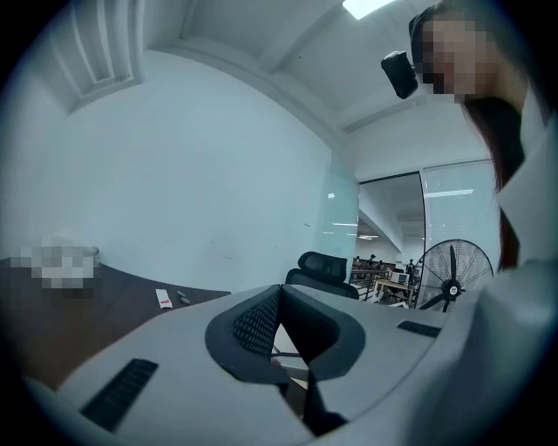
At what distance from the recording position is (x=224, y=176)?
934 mm

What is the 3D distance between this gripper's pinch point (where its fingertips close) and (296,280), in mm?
1031

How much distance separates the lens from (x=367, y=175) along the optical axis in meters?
2.100

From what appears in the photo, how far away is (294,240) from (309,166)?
0.895 meters

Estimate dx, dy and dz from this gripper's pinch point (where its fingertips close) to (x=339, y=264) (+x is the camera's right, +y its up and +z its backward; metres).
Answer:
(0.408, -0.239, -0.750)

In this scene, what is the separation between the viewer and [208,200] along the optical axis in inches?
34.05

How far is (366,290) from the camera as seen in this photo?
340.6 centimetres

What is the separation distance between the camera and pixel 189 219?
2.585 feet

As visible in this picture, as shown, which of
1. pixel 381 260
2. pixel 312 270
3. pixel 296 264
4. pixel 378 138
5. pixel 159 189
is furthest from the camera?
pixel 381 260

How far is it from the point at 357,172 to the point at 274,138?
1870mm

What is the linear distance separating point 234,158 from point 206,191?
360mm

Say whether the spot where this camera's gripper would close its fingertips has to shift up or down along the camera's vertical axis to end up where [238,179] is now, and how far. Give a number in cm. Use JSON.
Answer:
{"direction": "up", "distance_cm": 39.9}

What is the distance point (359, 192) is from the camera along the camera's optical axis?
2136mm

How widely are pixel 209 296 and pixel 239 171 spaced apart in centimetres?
94.9

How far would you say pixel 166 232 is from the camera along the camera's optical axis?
700 mm

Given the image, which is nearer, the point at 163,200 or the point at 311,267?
the point at 163,200

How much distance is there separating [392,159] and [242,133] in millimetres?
2488

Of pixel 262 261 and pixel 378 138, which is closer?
pixel 262 261

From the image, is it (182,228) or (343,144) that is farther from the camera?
(343,144)

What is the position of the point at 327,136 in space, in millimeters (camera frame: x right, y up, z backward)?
(915, 1697, -2219)

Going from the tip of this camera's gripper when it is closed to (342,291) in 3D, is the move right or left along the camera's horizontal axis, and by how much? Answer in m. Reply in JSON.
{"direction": "right", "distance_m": 0.404}

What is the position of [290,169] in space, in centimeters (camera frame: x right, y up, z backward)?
(10.7, 55.9, -130.8)

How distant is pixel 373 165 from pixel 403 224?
13.537 feet

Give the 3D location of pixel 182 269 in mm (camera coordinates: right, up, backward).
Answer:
(-656, -313, -738)

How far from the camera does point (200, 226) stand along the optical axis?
2.704 feet

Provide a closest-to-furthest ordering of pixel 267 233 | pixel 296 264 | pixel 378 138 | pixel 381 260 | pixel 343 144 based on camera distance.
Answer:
pixel 267 233
pixel 296 264
pixel 378 138
pixel 343 144
pixel 381 260

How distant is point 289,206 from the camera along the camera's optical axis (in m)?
1.273
